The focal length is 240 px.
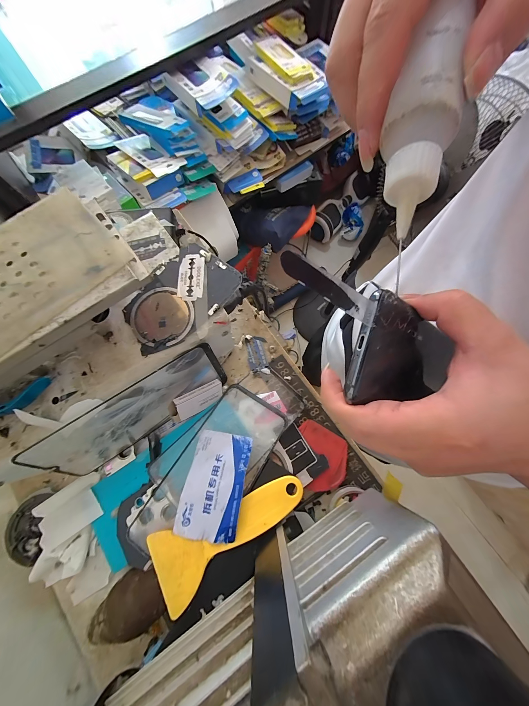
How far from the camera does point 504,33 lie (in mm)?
100

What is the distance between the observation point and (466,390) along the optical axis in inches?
4.92

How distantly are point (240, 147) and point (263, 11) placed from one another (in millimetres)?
359

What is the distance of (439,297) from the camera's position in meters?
0.145

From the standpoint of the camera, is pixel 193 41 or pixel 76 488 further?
pixel 193 41

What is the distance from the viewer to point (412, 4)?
4.13 inches

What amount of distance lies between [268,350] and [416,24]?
233 mm

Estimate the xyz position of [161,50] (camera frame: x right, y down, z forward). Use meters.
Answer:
(-0.281, -0.820, 0.646)

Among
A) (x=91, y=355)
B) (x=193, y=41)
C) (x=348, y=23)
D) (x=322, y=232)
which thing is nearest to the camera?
(x=348, y=23)

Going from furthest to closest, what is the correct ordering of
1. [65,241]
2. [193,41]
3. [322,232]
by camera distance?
[322,232]
[193,41]
[65,241]

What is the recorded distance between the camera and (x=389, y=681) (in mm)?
94

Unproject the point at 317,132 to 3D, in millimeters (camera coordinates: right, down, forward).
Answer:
(195, -817, 883)

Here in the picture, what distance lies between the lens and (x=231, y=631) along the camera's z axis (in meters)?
0.136

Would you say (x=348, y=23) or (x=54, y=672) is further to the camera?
(x=54, y=672)

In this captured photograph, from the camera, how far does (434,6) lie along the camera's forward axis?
0.109 metres

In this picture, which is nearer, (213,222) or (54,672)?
(54,672)

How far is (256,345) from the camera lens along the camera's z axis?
10.90 inches

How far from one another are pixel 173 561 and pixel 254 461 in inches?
3.83

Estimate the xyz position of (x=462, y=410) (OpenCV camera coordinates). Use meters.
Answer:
(0.100, 0.029, 0.120)

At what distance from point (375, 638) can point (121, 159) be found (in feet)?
3.527

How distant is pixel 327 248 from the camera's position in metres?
1.535

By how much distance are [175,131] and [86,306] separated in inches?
33.55

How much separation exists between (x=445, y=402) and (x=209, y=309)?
0.172 m
